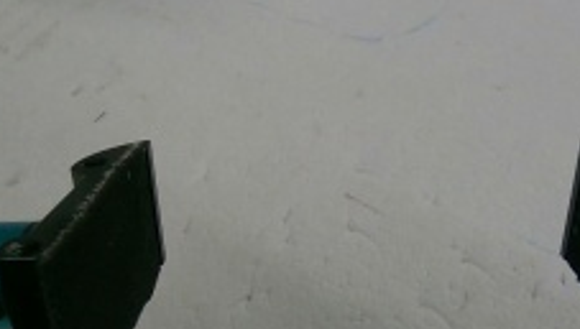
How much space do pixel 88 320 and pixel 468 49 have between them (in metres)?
0.169

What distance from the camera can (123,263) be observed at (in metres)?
0.093

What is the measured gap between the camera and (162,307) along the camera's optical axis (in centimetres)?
14.2

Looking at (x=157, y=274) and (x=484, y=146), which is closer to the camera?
(x=157, y=274)

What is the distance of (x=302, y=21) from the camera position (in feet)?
0.697

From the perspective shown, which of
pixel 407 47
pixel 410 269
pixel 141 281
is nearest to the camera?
pixel 141 281

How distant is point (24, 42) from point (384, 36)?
12.9 cm

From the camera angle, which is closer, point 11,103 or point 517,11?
point 11,103

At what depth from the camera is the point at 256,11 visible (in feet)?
0.707

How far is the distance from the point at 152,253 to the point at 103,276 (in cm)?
2.1

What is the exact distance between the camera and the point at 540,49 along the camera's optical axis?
0.672 feet

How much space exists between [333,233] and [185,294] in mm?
44

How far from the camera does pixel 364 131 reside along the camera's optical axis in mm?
179

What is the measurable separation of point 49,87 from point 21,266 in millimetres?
134

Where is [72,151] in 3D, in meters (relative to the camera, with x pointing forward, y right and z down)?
(0.173, -0.066, -0.004)

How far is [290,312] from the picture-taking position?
0.141m

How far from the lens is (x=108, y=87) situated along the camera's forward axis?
0.190 meters

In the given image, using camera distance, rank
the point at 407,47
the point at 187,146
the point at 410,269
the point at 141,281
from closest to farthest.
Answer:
the point at 141,281 → the point at 410,269 → the point at 187,146 → the point at 407,47

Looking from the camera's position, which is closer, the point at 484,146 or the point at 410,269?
the point at 410,269

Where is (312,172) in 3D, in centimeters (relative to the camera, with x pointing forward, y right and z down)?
(16.9, 0.7, 0.3)

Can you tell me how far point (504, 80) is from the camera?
0.195m

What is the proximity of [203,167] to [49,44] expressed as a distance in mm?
79

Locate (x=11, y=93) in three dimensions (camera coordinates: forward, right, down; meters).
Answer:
(0.188, -0.091, -0.023)
